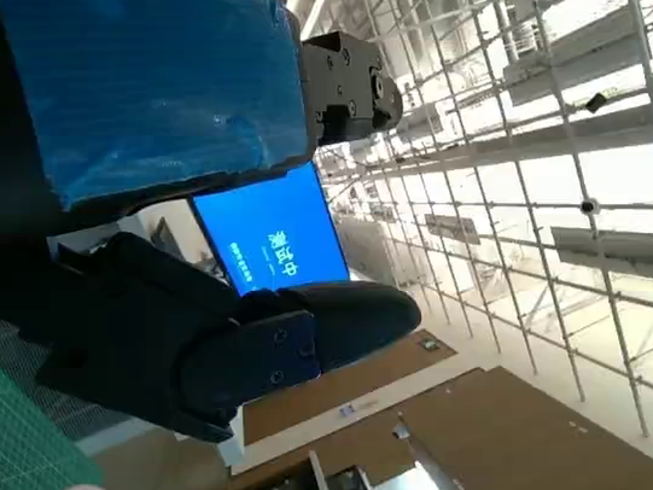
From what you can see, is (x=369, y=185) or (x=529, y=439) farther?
(x=369, y=185)

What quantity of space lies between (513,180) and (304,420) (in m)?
2.37

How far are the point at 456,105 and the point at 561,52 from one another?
1030mm

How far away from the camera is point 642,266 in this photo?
2.80 meters

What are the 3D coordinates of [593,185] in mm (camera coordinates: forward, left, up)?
(2926, -1640, 367)

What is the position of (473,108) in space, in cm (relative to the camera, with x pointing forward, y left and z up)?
(374.2, -115.4, 107.3)

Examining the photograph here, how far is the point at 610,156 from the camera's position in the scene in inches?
108.11

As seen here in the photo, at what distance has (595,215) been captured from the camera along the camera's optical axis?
2989 millimetres

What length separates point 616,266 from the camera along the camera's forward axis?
298.9 cm

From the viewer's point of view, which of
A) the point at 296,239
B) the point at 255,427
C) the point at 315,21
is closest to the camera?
the point at 296,239

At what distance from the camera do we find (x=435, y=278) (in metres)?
4.86

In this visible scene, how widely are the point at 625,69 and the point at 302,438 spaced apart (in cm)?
291.3

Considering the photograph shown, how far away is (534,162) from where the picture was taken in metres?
3.35

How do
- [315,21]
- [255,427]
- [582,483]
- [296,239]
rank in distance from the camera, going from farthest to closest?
[315,21], [255,427], [582,483], [296,239]

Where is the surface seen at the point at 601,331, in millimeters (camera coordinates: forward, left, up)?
(3252, -1894, -594)

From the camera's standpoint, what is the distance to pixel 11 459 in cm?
38.1

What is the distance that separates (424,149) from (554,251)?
1615 millimetres

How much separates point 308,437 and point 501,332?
6.587 feet

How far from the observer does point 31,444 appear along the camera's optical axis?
0.42 m

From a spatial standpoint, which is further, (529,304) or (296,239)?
(529,304)

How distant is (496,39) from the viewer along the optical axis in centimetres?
323.9

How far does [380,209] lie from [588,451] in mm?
3252
